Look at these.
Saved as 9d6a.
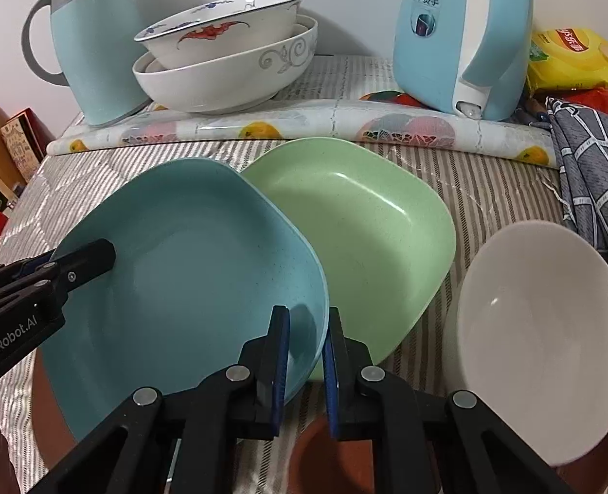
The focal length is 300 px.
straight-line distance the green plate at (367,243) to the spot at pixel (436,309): 61 mm
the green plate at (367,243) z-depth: 192 mm
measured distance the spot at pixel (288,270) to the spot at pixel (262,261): 16 mm
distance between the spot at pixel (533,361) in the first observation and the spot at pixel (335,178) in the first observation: 188 mm
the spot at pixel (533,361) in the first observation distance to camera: 138 mm
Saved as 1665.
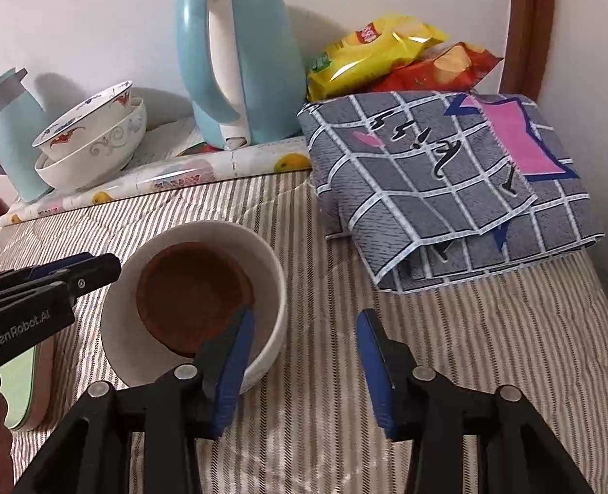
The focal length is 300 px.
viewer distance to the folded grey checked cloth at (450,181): 222 mm
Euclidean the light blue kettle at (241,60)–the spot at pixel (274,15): 63 mm
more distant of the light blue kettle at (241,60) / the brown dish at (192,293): the light blue kettle
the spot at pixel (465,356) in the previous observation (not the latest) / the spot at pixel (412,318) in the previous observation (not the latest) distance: 45 mm
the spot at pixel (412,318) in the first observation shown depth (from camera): 140 mm
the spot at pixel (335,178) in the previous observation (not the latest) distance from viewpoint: 209 mm
